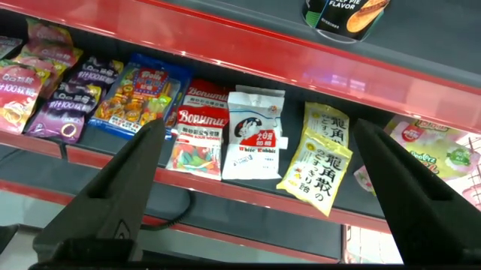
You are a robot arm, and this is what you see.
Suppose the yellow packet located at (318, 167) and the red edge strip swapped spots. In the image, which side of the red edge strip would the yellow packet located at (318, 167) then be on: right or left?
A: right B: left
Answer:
B
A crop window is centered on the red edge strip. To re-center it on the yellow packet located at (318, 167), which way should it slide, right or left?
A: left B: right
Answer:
B
